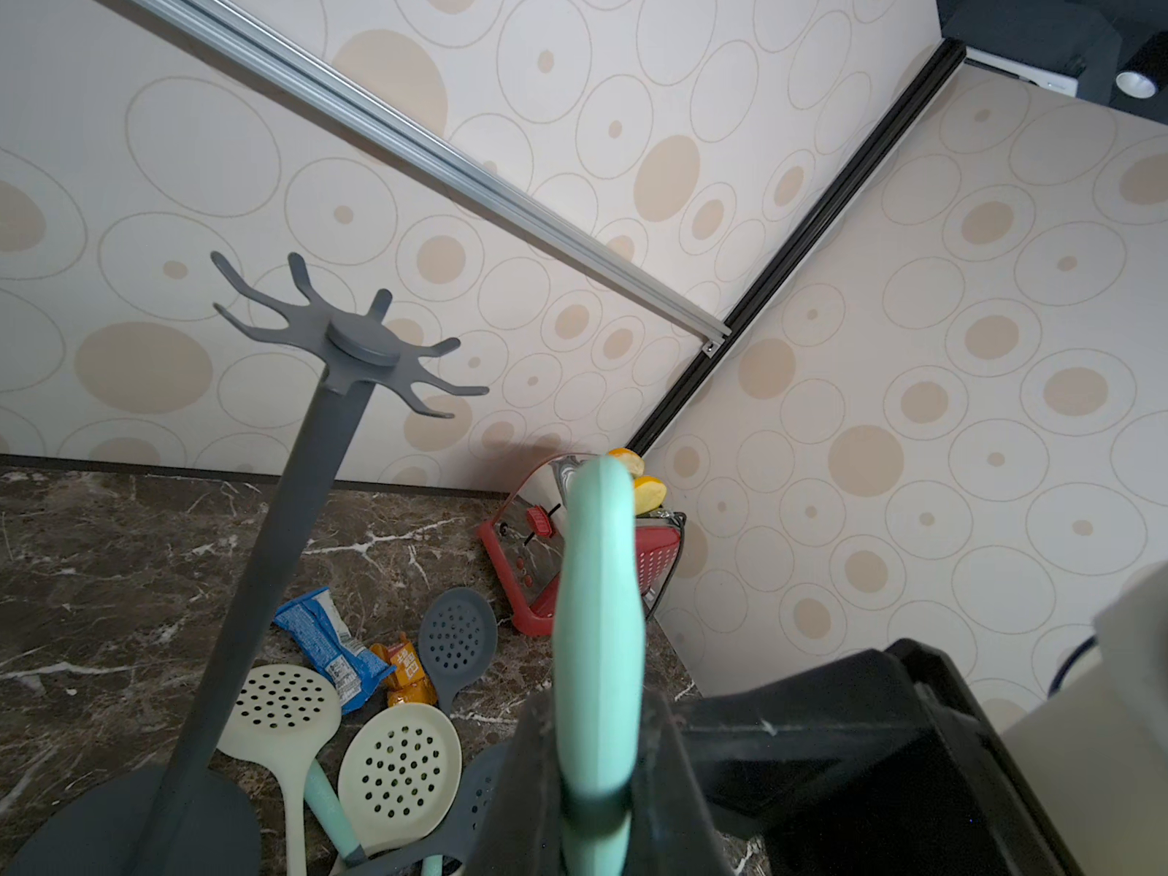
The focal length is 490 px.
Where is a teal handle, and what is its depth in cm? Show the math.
Position in the image: (599, 625)
Opposite edges: (553, 666), (644, 666)
Apparent size = 644 - 553 = 91 px
Physical size ≈ 1.3 cm
Distance from the camera = focal length * physical size / apparent size = 490 * 1.3 / 91 = 7.0 cm
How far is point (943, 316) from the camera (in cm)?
71.1
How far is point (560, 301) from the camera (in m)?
0.711
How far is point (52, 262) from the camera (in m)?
0.413
